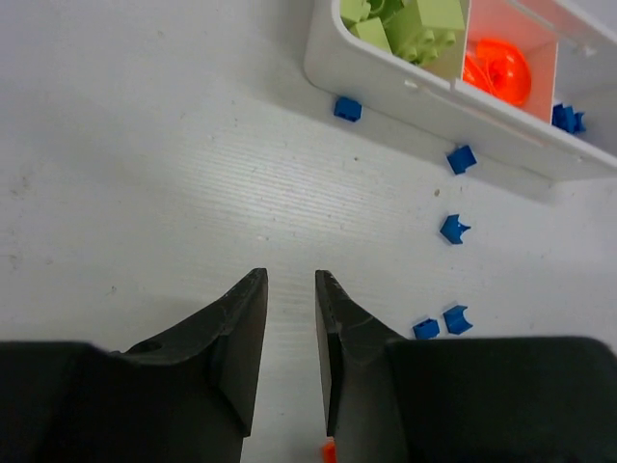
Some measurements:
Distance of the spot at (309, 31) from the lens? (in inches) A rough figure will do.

9 in.

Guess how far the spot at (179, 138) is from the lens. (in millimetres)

206 mm.

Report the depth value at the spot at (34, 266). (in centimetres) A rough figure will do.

18 cm.

